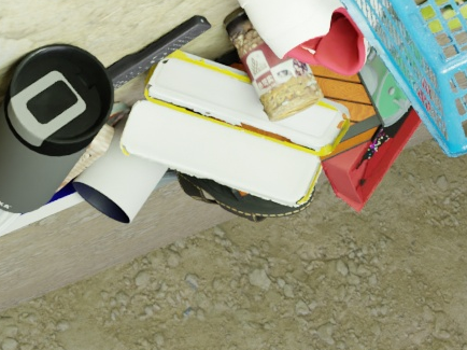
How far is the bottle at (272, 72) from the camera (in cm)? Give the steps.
Opposite edges: (241, 8), (293, 115)
True size ≈ 11.1 cm
Size in the image = √((293 − 241)² + (115 − 8)²) = 119 px
Focal length ≈ 990 px
Depth = focal length × true size / size in the image = 990 × 11.1 / 119 = 92.3 cm
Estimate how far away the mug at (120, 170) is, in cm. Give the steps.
Opposite edges: (128, 112), (73, 184)
True size ≈ 10.3 cm
Size in the image = √((128 − 73)² + (184 − 112)²) = 91 px
Depth = focal length × true size / size in the image = 990 × 10.3 / 91 = 112.1 cm
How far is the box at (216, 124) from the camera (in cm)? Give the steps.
Opposite edges: (133, 104), (320, 169)
True size ≈ 19.7 cm
Size in the image = √((320 − 133)² + (169 − 104)²) = 198 px
Depth = focal length × true size / size in the image = 990 × 19.7 / 198 = 98.5 cm
